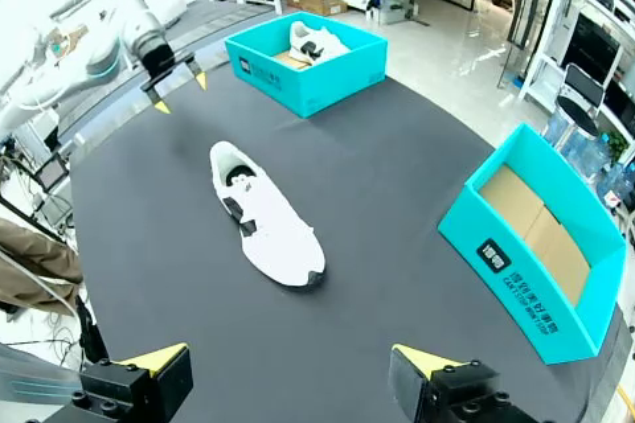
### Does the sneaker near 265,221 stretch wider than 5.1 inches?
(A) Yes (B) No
B

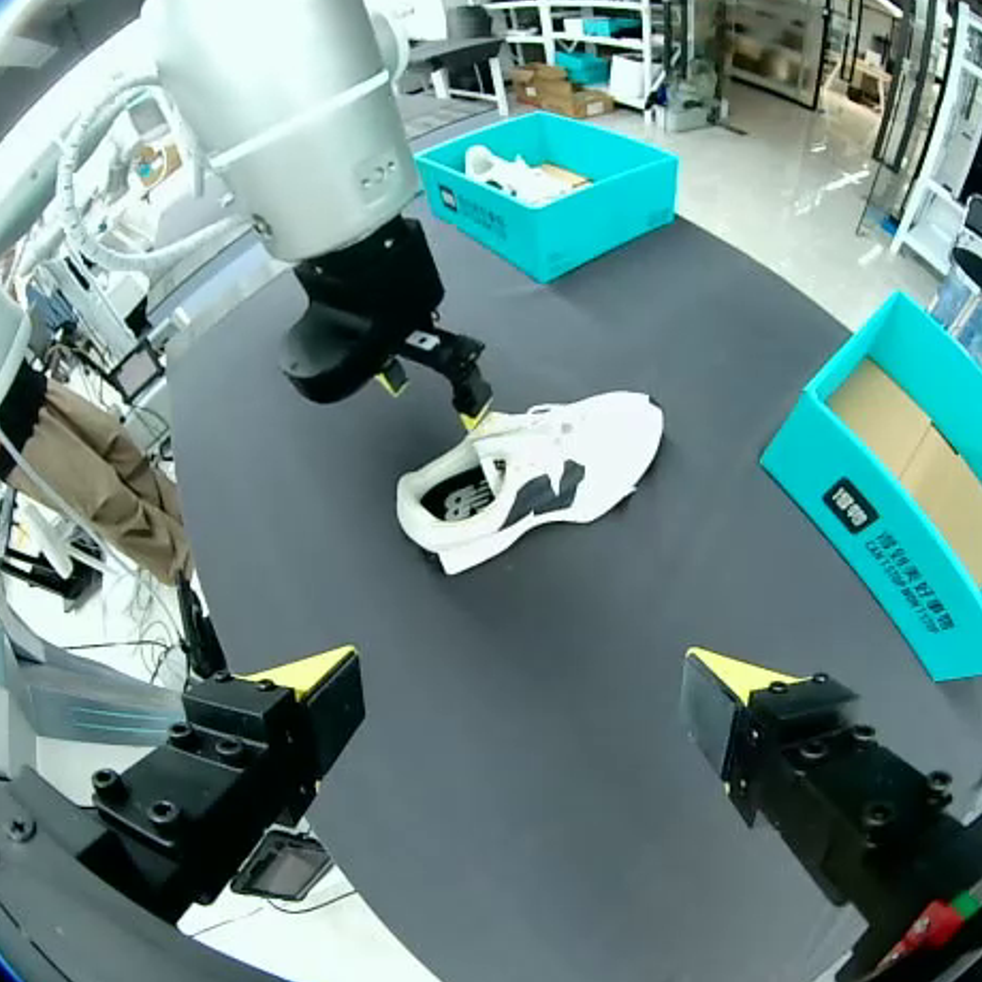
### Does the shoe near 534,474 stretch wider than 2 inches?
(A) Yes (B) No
A

